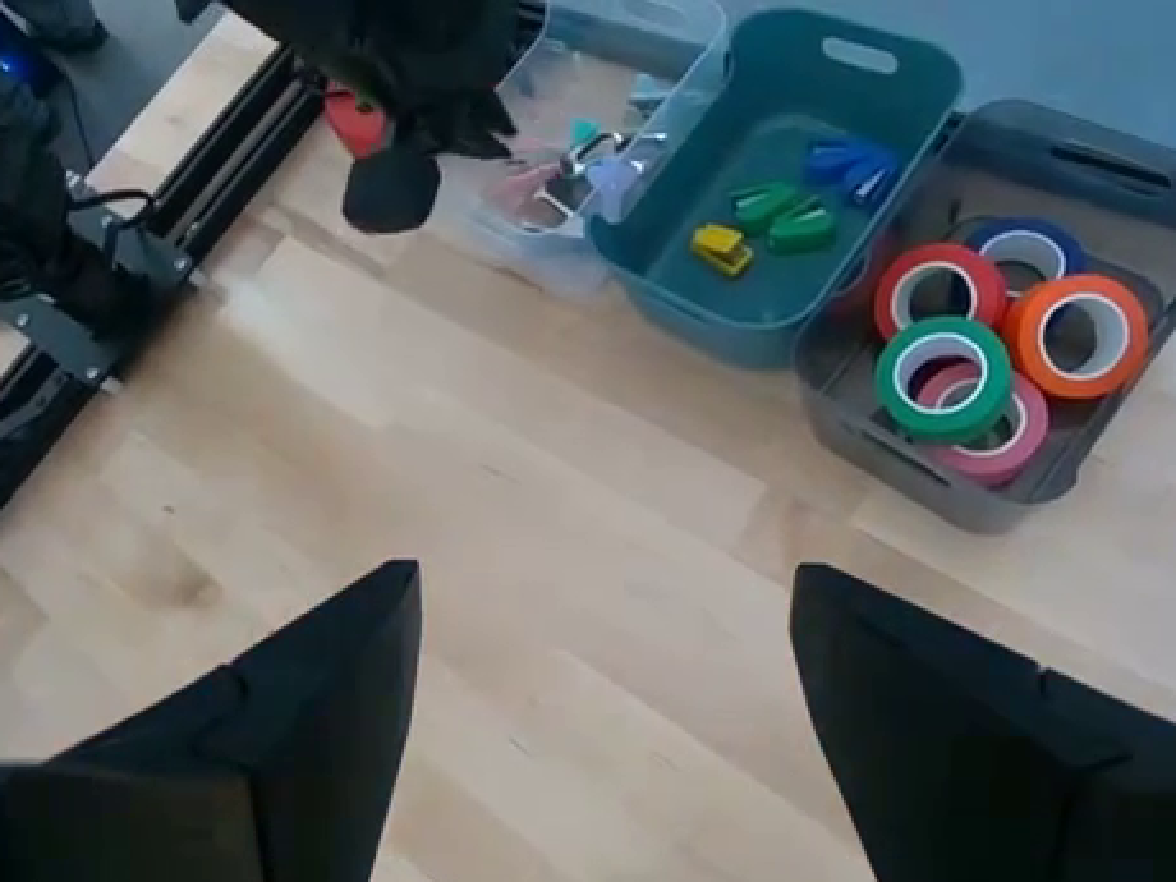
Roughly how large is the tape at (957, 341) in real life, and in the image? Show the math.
Physical size ~ 6.3 cm
Opposite edges: (943, 318), (943, 441)
Apparent size = 441 - 318 = 123 px
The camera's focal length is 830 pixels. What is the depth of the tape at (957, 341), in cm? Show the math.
Distance = focal length * physical size / apparent size = 830 * 6.3 / 123 = 42.5 cm
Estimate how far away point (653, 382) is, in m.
0.521
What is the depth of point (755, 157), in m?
0.557
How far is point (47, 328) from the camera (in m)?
0.658
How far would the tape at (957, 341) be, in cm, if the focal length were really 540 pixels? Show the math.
Distance = focal length * physical size / apparent size = 540 * 6.3 / 123 = 27.7 cm
